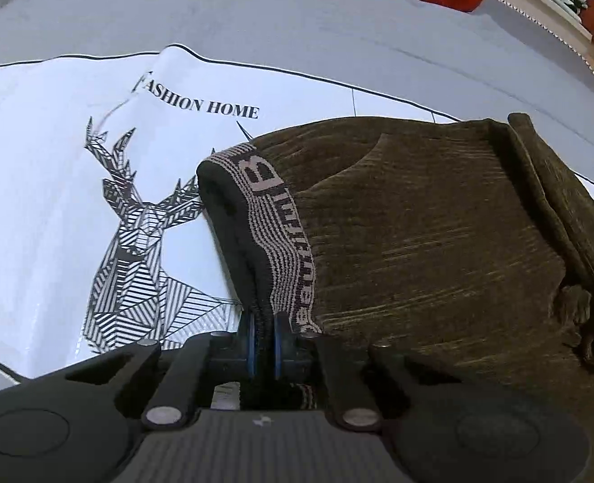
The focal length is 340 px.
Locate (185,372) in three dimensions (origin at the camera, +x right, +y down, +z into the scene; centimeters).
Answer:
(-2.8, 3.4, 7.8)

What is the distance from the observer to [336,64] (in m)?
0.345

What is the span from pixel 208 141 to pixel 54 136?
0.147m

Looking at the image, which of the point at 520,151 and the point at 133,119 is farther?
the point at 520,151

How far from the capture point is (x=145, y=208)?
8.68 inches

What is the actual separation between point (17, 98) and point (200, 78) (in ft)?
0.701

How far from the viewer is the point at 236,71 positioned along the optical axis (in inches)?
12.09

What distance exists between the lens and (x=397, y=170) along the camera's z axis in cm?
25.6

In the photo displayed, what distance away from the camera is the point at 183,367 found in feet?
0.263

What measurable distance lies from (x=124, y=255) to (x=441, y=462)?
213 mm

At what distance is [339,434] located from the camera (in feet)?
0.188

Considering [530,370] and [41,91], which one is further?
[41,91]

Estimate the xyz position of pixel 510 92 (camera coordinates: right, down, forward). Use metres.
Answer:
(0.358, -0.240, 0.428)

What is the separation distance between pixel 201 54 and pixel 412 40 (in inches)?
12.54

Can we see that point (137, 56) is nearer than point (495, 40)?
Yes

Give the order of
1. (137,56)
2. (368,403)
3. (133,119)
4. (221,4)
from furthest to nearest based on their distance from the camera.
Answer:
(221,4) > (137,56) > (133,119) > (368,403)

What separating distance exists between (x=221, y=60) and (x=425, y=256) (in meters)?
0.277

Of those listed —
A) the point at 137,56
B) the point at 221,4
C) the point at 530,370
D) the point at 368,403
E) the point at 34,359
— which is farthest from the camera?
the point at 221,4

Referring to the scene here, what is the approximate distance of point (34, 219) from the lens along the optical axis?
0.196 m

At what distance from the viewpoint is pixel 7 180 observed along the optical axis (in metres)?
0.204

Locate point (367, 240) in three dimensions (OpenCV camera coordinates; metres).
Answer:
(0.047, -0.001, 0.221)

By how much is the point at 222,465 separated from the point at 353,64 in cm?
40.1

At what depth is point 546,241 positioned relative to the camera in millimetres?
265
